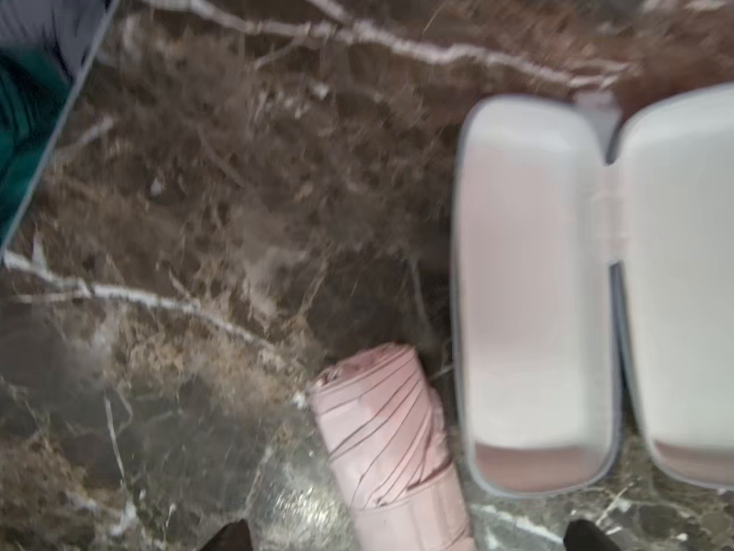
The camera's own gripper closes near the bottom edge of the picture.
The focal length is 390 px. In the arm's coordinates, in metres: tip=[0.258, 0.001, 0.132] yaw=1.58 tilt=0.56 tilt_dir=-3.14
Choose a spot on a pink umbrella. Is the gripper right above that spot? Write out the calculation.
Pink umbrella: at (395, 479)
Where the gripper would land: (401, 460)
Offset right in the picture ≈ -0.003 m
Offset up in the picture ≈ -0.008 m
Picture right, in the arm's axes = (cos(yaw), sin(yaw)) = (cos(1.58), sin(1.58)) = (-0.009, 1.000)
Picture up, in the arm's axes = (-sin(yaw), cos(yaw)) = (-1.000, -0.009)
Move = offset right × picture right + offset up × picture up = -0.003 × (-0.009, 1.000) + (-0.008) × (-1.000, -0.009) = (0.008, -0.003) m
Goal = tip + move = (0.258, 0.001) + (0.008, -0.003) = (0.266, -0.002) m
Length of the move = √(0.008² + (-0.003)²) = 0.009 m
Lined up (within 0.02 m)? 0.009 < 0.02, so yes
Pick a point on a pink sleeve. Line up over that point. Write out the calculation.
Pink sleeve: at (416, 514)
Where the gripper would land: (401, 460)
Offset right in the picture ≈ 0.006 m
Offset up in the picture ≈ -0.021 m
Picture right, in the arm's axes = (cos(yaw), sin(yaw)) = (cos(1.58), sin(1.58)) = (-0.009, 1.000)
Picture up, in the arm's axes = (-sin(yaw), cos(yaw)) = (-1.000, -0.009)
Move = offset right × picture right + offset up × picture up = 0.006 × (-0.009, 1.000) + (-0.021) × (-1.000, -0.009) = (0.021, 0.006) m
Goal = tip + move = (0.258, 0.001) + (0.021, 0.006) = (0.279, 0.007) m
Length of the move = √(0.021² + 0.006²) = 0.022 m
Lined up before the move (within 0.02 m)? 0.022 ≥ 0.02, so no
